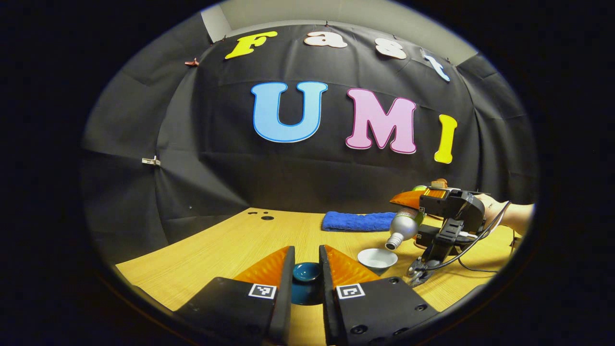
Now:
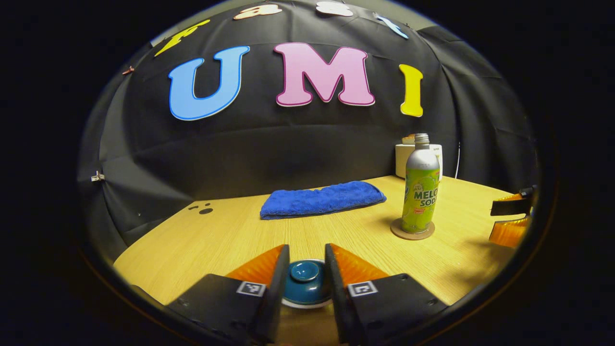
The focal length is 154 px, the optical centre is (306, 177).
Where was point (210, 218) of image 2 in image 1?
[275, 224]
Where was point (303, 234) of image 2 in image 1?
[357, 245]
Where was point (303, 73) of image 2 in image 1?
[368, 121]
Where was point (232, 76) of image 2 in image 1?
[313, 112]
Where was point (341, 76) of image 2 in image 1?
[394, 126]
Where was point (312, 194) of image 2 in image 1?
[359, 217]
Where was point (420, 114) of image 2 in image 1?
[449, 161]
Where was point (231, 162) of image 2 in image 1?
[299, 183]
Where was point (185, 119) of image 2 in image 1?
[269, 139]
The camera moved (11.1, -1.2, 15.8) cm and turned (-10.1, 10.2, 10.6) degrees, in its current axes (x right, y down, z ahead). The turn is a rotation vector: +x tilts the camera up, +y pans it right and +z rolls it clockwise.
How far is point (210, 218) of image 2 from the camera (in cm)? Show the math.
In image 1: (275, 224)
Lens distortion: too large to triangulate
Depth ≈ 39.6 cm
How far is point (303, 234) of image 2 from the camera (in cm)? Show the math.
In image 1: (357, 245)
Lens distortion: too large to triangulate
Depth ≈ 29.5 cm
